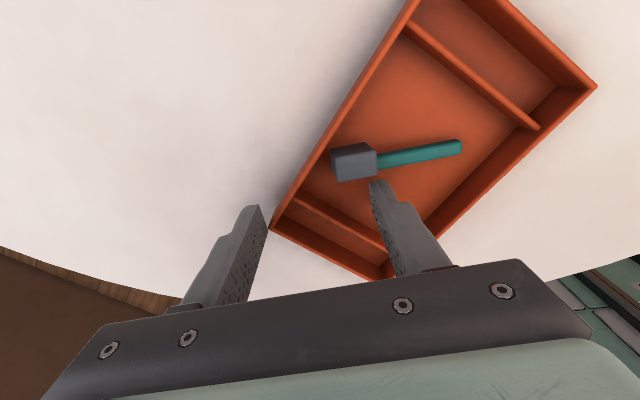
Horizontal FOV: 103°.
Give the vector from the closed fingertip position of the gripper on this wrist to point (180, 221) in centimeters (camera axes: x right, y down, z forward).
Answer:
(-9.6, 1.1, 2.8)

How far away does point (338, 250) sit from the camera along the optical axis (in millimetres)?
175

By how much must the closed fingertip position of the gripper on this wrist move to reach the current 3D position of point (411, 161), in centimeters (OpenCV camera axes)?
(5.2, -2.5, -1.4)

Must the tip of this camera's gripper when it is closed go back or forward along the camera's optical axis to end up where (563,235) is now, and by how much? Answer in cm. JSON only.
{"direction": "forward", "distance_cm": 2.1}

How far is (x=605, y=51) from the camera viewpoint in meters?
0.125

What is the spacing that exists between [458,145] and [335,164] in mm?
68

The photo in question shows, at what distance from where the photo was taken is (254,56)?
0.432ft

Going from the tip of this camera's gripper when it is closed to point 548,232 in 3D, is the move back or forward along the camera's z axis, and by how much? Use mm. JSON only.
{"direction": "forward", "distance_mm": 21}

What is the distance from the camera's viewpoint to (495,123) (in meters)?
0.139

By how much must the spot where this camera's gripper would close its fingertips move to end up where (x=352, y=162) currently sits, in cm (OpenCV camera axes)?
(1.9, -2.3, -2.4)

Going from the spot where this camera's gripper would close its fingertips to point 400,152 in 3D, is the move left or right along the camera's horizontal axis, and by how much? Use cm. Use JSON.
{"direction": "right", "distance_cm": 4.5}

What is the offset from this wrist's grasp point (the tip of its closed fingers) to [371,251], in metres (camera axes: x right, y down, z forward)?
(0.039, 0.032, 0.030)

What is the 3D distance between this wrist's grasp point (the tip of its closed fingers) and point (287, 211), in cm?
2.6

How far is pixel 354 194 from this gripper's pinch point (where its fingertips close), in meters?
0.027

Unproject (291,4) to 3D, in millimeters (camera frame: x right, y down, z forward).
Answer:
(-13, -92, 121)

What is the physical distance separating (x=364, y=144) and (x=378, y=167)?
1.5cm

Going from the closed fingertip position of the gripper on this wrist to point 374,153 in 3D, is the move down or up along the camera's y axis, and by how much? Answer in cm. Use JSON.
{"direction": "up", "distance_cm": 2.8}

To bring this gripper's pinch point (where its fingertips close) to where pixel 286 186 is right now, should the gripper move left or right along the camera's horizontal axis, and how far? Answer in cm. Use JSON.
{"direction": "left", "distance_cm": 1.9}

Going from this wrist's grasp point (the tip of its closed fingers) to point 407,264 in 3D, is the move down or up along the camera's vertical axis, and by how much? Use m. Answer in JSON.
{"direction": "down", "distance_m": 0.017}

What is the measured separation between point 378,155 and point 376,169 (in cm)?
1.1
